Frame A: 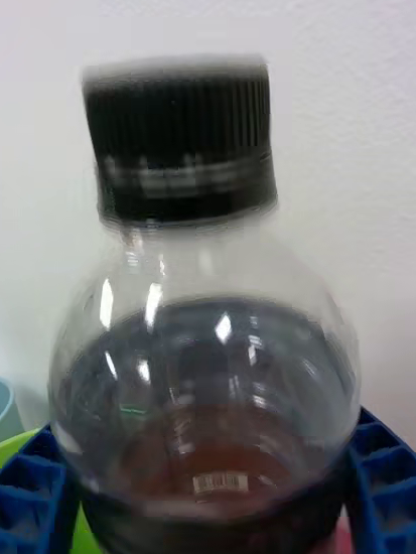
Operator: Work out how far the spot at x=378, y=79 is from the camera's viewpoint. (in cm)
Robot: 20.0
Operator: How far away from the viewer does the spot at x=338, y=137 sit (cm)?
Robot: 21.7
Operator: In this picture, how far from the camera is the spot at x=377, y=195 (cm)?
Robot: 22.0
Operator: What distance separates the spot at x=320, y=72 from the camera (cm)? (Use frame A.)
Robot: 20.9
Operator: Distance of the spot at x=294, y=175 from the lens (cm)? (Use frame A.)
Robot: 23.4
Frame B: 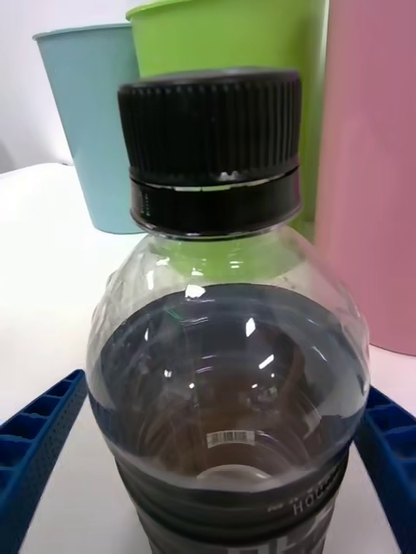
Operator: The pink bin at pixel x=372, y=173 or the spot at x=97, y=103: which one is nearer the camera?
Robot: pink bin at pixel x=372, y=173
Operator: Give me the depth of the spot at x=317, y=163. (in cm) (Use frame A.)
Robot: 22.6
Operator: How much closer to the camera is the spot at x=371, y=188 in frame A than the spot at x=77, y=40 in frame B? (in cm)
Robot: 10.8
